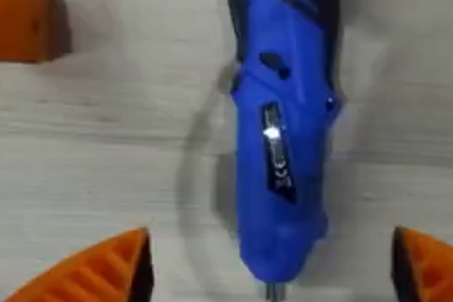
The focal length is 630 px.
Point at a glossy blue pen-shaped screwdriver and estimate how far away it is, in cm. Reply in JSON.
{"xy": [282, 120], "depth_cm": 30.7}
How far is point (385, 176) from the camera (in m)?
0.352
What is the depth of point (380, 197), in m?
0.355
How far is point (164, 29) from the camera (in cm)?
34.2
